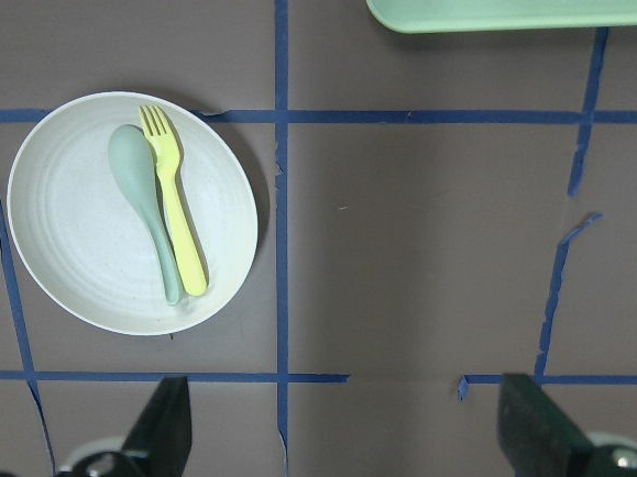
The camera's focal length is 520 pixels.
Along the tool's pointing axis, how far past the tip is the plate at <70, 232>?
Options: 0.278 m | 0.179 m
0.278 m

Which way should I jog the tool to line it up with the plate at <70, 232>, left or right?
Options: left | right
left

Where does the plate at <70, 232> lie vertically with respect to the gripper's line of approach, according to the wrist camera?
Up: 0.006 m.

